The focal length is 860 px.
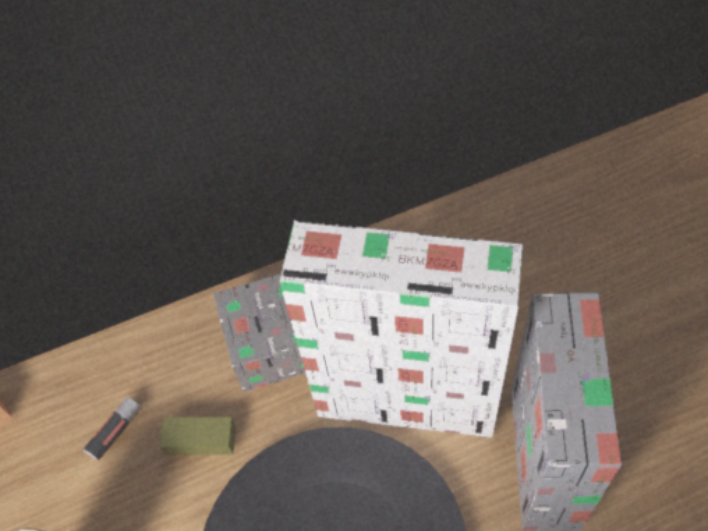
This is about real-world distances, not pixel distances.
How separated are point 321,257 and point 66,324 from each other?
129.7cm

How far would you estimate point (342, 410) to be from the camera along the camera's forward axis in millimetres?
905

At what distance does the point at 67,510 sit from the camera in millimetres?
897

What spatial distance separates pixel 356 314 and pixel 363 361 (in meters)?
0.091

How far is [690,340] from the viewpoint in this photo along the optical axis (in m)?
0.947

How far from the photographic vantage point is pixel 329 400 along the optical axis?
887 millimetres

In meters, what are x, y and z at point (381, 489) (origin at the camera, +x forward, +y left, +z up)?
(0.877, -0.028, -0.232)

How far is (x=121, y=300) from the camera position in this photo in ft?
6.149

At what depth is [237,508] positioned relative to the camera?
87.1cm

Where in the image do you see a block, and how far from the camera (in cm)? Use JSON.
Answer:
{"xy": [198, 436], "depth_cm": 90.2}

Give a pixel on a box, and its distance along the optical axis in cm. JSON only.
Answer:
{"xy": [403, 324], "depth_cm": 71.7}

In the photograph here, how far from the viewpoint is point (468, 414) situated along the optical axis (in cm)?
86.0

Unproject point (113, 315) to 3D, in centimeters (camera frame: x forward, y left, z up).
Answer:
(185.6, 50.7, -10.8)

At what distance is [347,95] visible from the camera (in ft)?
7.031

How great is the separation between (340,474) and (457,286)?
0.308m
